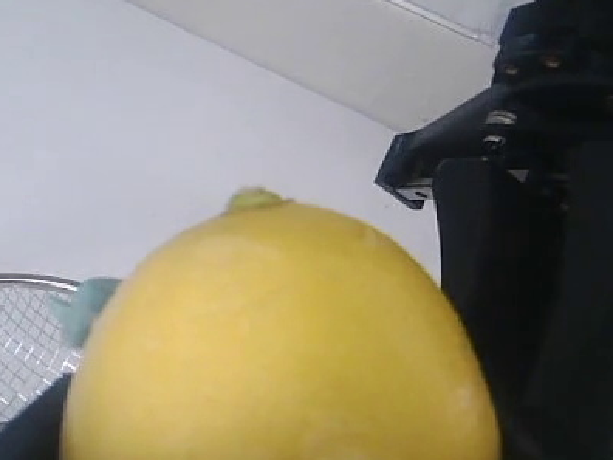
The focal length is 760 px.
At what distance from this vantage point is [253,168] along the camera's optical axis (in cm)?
62.5

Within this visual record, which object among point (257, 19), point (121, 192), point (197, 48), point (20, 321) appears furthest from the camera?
point (257, 19)

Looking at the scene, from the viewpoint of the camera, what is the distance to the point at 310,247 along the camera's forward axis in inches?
3.50

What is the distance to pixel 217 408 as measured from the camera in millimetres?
76

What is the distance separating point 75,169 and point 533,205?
0.450 m

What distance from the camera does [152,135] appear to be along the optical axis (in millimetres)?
622

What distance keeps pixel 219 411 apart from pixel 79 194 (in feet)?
1.603

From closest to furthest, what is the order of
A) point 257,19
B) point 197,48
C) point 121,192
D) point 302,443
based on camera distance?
1. point 302,443
2. point 121,192
3. point 197,48
4. point 257,19

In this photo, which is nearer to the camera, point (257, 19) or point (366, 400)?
point (366, 400)

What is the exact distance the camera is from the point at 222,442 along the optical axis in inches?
2.96

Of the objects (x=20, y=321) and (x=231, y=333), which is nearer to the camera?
(x=231, y=333)

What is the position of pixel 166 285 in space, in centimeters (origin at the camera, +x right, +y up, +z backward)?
(-1.6, -0.6, -8.7)

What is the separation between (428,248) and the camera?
1.995 ft

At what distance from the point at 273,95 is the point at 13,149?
0.873 feet

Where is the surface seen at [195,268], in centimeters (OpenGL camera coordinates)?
(-1.3, -0.4, -8.7)

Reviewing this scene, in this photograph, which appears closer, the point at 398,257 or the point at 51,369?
the point at 398,257

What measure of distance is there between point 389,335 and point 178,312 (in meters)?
0.023

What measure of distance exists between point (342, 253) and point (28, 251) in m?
0.432

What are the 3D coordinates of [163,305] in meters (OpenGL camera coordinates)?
(-0.016, -0.009, -0.085)

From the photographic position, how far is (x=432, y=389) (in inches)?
3.28

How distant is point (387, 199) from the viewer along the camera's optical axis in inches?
25.49

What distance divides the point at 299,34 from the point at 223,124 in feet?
0.759

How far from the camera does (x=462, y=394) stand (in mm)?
87
